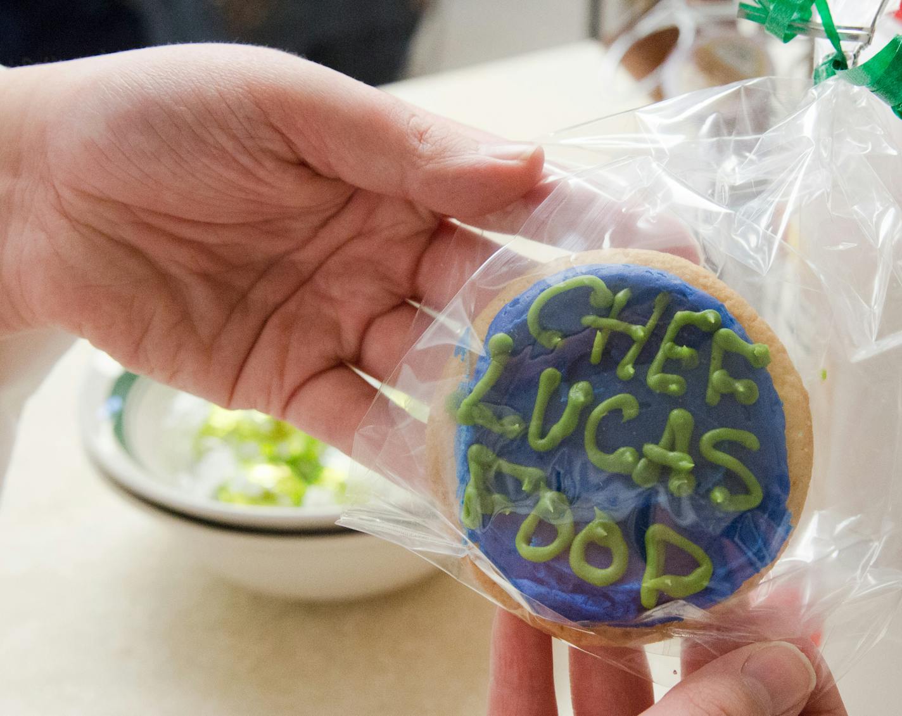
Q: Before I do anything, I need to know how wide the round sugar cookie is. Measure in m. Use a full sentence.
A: A gripper closing on the round sugar cookie needs an opening of about 0.087 meters.
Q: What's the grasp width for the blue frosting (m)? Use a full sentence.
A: The blue frosting is roughly 0.076 meters across.
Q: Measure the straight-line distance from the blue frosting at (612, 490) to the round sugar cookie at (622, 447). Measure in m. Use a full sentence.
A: The estimated distance from the round sugar cookie at (622, 447) to the blue frosting at (612, 490) is 0.010 meters.
